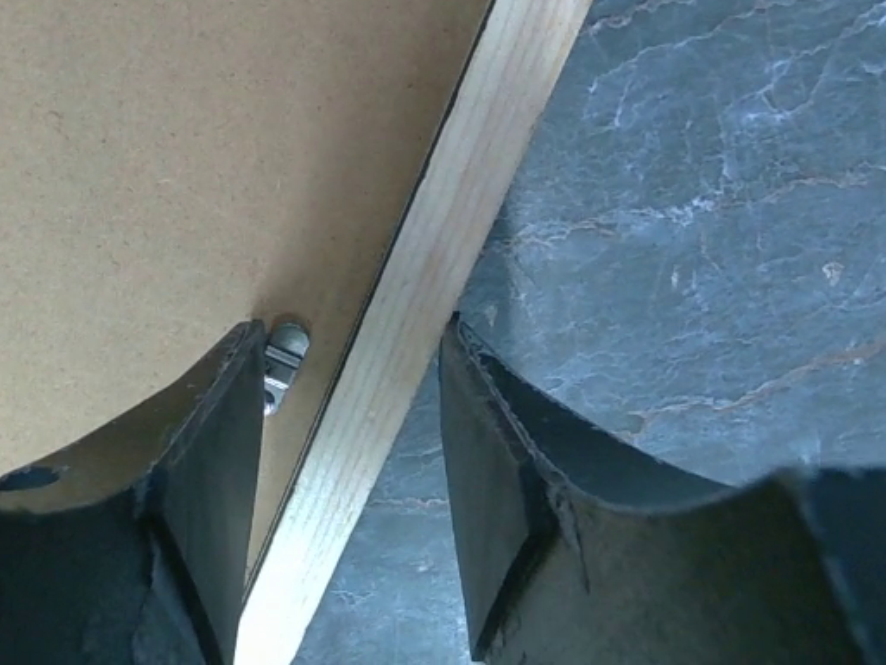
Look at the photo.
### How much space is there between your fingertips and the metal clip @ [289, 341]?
Around 1.7 cm

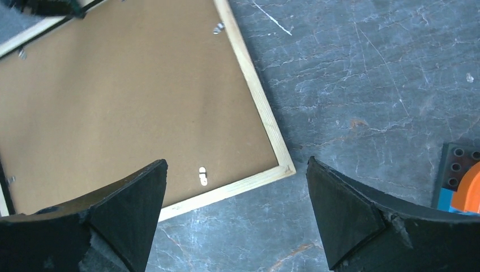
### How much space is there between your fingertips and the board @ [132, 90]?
Around 25.8 cm

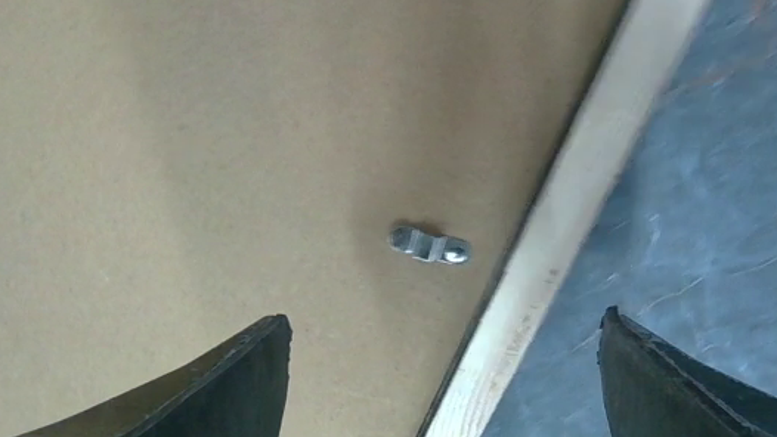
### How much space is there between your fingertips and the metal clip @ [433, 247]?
Around 4.6 cm

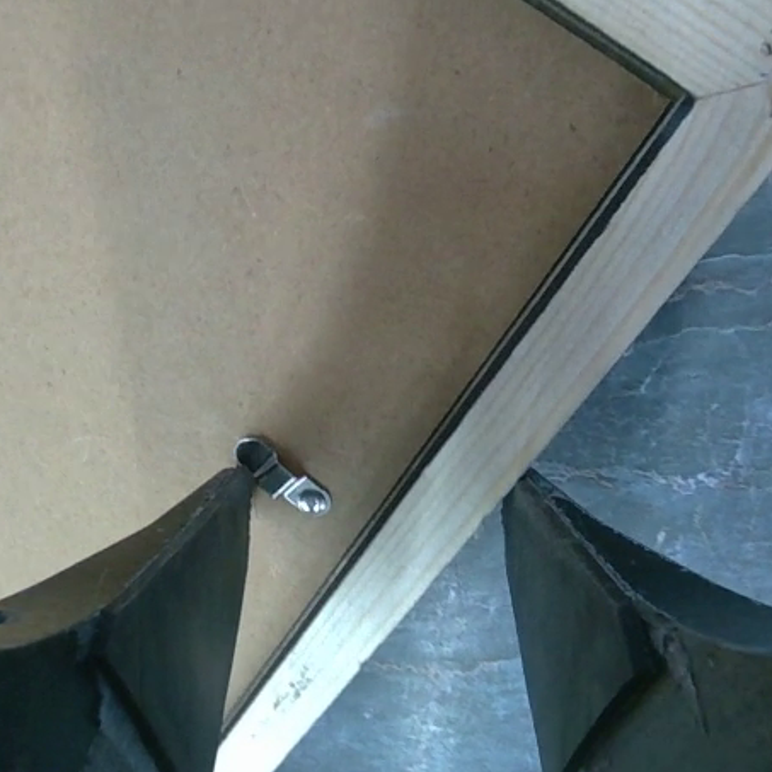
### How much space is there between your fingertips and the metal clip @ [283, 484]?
Around 1.9 cm

